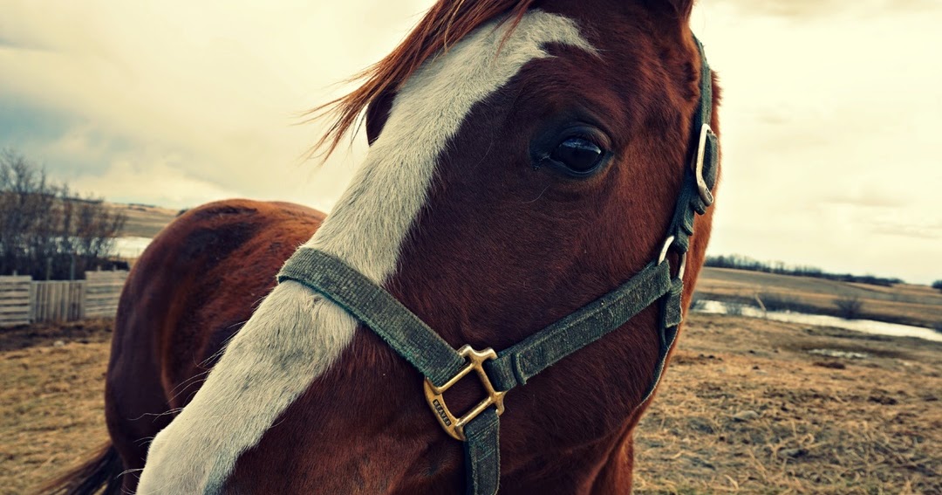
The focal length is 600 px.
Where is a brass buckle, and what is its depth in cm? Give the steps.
Position in the image: (478, 409)
Endpoints: (443, 427), (492, 349)
Size in pixels = √((492 - 443)² + (427 - 349)²) = 92 px
True size ≈ 6.0 cm
Distance from the camera = focal length · true size / size in pixels = 600 · 6.0 / 92 = 39.1 cm
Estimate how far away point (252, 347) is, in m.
0.36
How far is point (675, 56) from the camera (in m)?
0.47
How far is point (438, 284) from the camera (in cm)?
39.0
